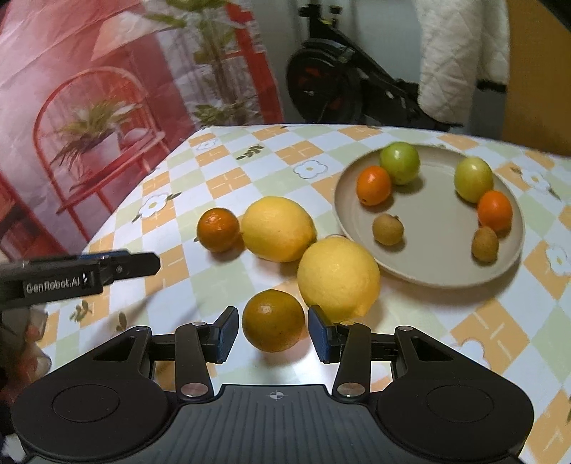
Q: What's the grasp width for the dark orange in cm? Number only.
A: 3.5
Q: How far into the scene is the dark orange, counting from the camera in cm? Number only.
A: 13.3
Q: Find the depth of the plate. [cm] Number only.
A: 20.4
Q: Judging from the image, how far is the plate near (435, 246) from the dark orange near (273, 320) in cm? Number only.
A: 16.4
